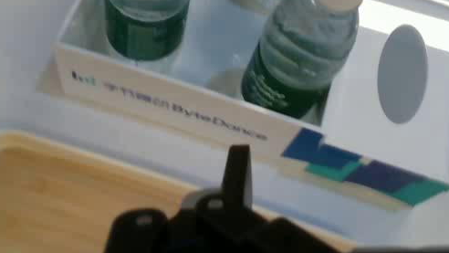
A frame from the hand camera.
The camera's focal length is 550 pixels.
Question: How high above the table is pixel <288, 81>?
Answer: 10.5 cm

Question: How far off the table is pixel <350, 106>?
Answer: 7.4 cm

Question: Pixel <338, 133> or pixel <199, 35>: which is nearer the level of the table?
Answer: pixel <199, 35>

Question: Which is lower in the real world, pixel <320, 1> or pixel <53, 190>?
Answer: pixel <53, 190>

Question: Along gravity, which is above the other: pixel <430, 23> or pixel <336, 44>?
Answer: pixel <336, 44>

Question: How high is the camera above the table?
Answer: 42.2 cm

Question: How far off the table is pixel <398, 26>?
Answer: 7.5 cm

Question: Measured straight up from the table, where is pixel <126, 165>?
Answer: 1.7 cm

